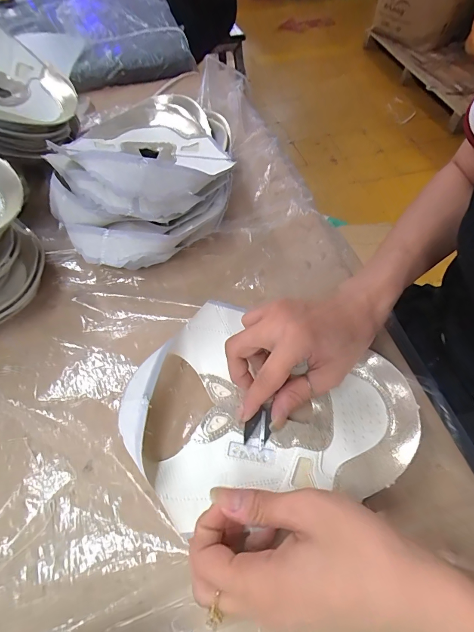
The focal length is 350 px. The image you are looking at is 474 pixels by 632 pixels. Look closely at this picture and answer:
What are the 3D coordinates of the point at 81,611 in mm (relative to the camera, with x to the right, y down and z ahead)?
(-97, 183, 215)

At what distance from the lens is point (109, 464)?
0.26 m

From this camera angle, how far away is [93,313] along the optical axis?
0.33 m

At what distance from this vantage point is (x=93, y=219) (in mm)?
337

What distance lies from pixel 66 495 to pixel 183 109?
430mm

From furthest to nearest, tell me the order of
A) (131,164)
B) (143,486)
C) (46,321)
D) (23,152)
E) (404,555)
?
(23,152) > (46,321) > (131,164) > (143,486) > (404,555)

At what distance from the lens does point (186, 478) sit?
0.26 m

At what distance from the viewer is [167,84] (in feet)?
1.89

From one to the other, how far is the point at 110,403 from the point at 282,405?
0.468 ft

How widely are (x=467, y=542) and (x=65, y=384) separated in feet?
1.04

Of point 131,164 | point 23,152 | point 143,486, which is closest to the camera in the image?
point 143,486

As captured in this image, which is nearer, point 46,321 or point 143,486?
point 143,486

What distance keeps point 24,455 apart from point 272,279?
26.2cm

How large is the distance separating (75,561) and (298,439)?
0.572ft

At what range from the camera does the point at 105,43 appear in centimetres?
64.1

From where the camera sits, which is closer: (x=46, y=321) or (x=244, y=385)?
(x=244, y=385)

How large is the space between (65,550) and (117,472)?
5.7 centimetres

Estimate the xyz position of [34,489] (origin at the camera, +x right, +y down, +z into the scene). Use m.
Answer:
(-0.149, 0.128, 0.254)

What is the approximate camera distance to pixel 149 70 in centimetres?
57.7

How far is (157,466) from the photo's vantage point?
262 millimetres

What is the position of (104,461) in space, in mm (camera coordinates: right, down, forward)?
(-100, 109, 261)

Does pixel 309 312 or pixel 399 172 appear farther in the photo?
pixel 399 172

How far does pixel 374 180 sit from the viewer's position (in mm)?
1466
